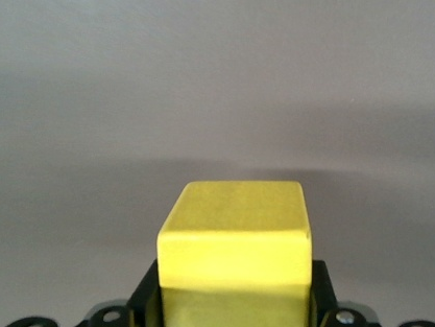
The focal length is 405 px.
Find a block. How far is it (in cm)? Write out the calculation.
Location: (234, 272)
Edges: (159, 271), (311, 271)
Span in the image = 311 - 159 = 152 px
Actual span ~ 4.9 cm
Depth = focal length * actual span / span in the image = 405 * 4.9 / 152 = 13.1 cm
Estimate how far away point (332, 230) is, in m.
0.248
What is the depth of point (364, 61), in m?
0.226
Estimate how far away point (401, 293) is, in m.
0.256
